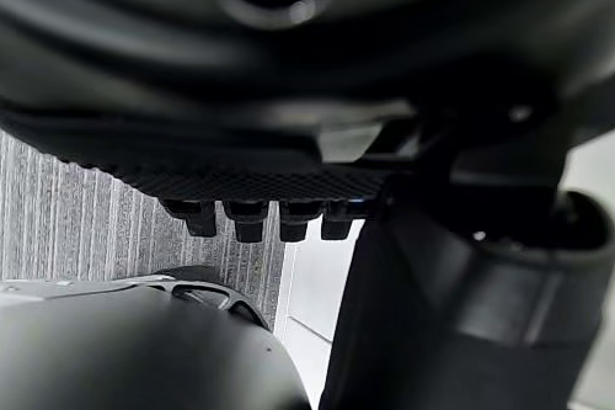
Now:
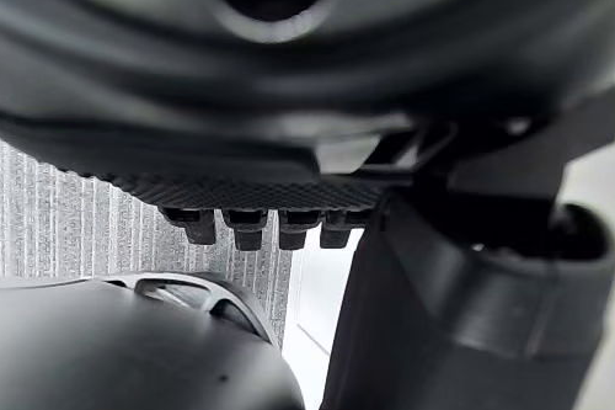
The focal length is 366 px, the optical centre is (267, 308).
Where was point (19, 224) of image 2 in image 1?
[19, 212]
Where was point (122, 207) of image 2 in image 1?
[122, 199]
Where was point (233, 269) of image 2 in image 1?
[227, 262]
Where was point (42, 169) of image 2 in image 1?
[45, 159]
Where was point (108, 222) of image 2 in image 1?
[109, 213]
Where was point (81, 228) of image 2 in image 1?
[81, 218]
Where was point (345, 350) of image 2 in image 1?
on the gripper
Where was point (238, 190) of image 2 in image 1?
on the gripper
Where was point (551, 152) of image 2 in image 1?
on the gripper
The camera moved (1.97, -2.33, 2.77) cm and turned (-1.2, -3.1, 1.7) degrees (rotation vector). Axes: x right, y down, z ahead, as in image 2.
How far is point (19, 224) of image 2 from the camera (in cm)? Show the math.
In image 1: (19, 212)
Lens distortion: small
With the camera's turn undone = (19, 212) rotated by (1.2, 3.1, -1.7) degrees = (43, 214)
Parallax in x = 43 - 19 = 24 px
Pixels from centre = 43 - 267 = -224 px
Depth = (focal length * move right - pixels from centre * move ahead) / parallax = (366 * 1.97 - (-224) * 2.77) / 24 = (721.02 - (-620.48)) / 24 = 1341.5 / 24 = 55.9 cm
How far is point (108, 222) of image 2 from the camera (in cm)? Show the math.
In image 1: (109, 213)
Lens distortion: small
With the camera's turn undone = (109, 213) rotated by (1.2, 3.1, -1.7) degrees = (128, 211)
Parallax in x = 128 - 108 = 20 px
Pixels from centre = 128 - 267 = -139 px
Depth = (focal length * move right - pixels from centre * move ahead) / parallax = (366 * 1.97 - (-139) * 2.77) / 20 = (721.02 - (-385.03)) / 20 = 1106.05 / 20 = 55.3 cm
